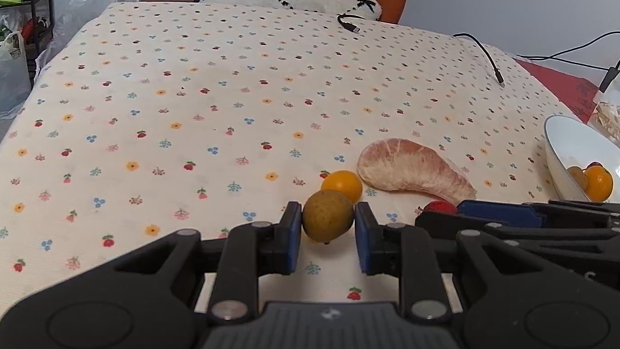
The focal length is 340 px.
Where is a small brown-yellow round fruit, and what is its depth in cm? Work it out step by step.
Location: (327, 211)
Edges: (328, 190), (328, 242)
Apparent size = 242 − 190 = 52 px
True size ≈ 2.3 cm
Depth = focal length × true size / apparent size = 340 × 2.3 / 52 = 15.0 cm
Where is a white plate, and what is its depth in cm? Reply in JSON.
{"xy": [574, 142], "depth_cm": 32.5}
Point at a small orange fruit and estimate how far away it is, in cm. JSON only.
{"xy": [599, 188], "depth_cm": 24.7}
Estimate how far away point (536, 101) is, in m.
0.455
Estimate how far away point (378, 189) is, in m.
0.223
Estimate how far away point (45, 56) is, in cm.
111.1
